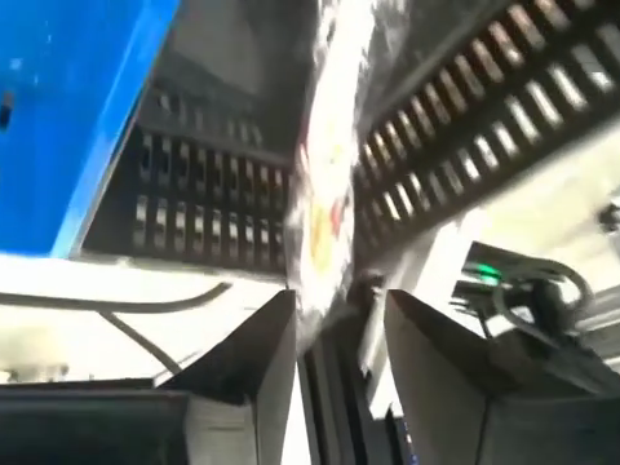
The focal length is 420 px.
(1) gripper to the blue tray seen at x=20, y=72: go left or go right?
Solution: left
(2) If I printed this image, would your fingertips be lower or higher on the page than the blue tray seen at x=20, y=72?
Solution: lower
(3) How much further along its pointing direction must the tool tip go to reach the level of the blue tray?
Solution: 1.4 in
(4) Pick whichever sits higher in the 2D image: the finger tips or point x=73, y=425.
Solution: the finger tips
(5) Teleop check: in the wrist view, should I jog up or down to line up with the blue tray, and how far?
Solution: up 2.3 in
